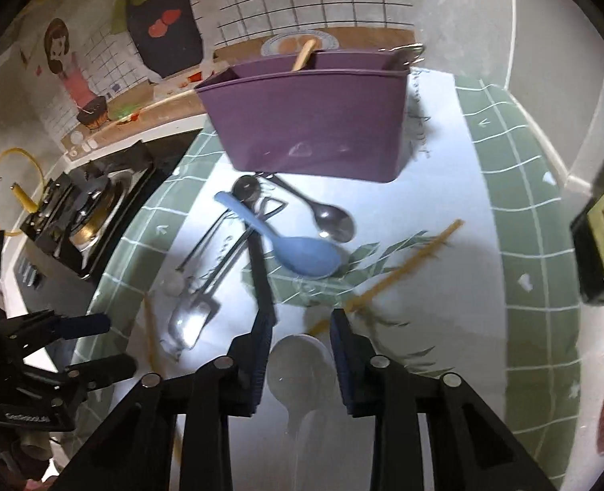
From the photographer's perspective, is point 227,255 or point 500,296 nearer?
point 500,296

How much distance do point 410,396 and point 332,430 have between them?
90 millimetres

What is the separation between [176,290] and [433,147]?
0.979ft

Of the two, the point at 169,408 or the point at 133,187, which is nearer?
the point at 169,408

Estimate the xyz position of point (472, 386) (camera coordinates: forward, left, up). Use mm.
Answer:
(110, -109, -89)

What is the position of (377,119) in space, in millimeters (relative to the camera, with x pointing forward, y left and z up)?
(163, -57, 96)

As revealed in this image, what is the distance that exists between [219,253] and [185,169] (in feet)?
0.505

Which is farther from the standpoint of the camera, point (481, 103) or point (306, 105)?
point (481, 103)

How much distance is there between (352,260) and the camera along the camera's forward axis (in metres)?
0.179

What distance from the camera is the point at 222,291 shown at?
18.4 centimetres

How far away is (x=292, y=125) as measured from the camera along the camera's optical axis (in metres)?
0.192

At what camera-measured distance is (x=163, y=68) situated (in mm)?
325

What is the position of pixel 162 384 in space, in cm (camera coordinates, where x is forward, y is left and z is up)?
(6.1, 4.6, -4.5)

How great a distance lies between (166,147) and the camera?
0.350 m

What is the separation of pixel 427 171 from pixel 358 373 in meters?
0.212

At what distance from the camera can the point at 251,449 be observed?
0.115 m

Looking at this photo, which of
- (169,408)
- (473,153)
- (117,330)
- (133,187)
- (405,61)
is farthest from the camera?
(133,187)

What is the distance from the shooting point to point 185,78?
34.6 centimetres

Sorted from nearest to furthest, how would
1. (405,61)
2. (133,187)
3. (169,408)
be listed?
1. (169,408)
2. (405,61)
3. (133,187)

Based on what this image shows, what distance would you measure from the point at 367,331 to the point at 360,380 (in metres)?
0.082

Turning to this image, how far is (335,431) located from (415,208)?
0.181m

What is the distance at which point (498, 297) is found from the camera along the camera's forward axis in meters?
0.137

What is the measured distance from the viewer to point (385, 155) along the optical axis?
0.623ft
